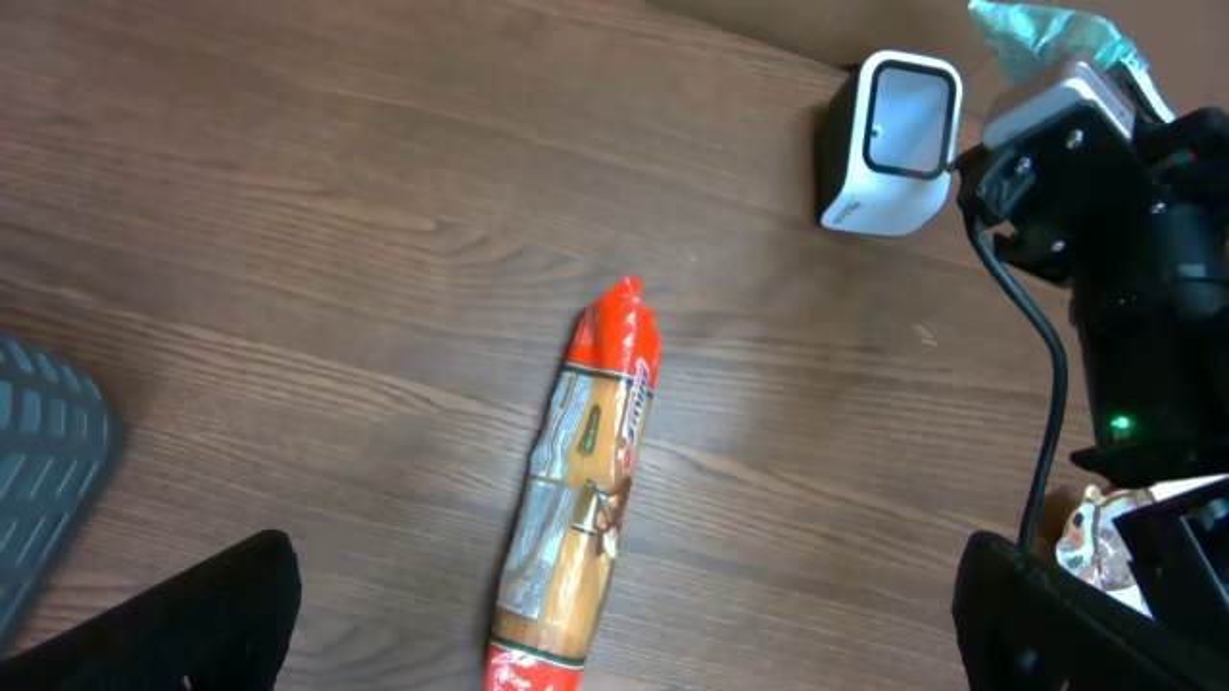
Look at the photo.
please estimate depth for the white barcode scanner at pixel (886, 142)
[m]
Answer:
~0.477 m
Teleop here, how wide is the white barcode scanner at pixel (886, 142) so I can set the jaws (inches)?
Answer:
~4.1 in
